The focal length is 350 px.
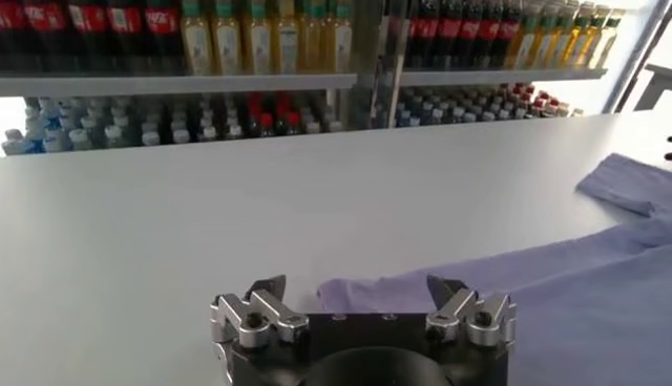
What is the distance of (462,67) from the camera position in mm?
1050

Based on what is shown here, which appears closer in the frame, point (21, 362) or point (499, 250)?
point (21, 362)

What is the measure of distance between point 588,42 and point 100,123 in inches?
58.83

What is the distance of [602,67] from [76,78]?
1590mm

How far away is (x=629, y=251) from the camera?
12.20 inches

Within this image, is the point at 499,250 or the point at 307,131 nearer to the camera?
the point at 499,250

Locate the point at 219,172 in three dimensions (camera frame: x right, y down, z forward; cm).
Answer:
(-12.3, -2.4, 35.5)

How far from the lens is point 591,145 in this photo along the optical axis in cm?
50.2

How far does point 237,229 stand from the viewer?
0.289 m

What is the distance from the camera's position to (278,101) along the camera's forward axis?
1.029m

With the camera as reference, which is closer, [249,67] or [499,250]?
[499,250]

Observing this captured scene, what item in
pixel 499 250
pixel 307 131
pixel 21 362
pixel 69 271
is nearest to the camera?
pixel 21 362

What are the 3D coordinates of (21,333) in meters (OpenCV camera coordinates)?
(-0.185, 0.080, 0.199)

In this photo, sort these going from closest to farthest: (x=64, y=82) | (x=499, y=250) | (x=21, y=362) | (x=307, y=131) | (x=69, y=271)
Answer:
(x=21, y=362) → (x=69, y=271) → (x=499, y=250) → (x=64, y=82) → (x=307, y=131)

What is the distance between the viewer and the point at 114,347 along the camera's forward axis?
19.7cm

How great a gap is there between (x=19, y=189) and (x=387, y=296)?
333 millimetres

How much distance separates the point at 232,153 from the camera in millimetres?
387

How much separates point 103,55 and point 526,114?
1303mm

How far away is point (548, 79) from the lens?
1.165 metres

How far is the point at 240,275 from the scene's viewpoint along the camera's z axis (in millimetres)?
249

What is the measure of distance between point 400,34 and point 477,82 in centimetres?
39.9

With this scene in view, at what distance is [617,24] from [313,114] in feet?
3.524

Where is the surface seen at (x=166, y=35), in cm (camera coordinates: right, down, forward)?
(-38.3, -35.7, 75.7)
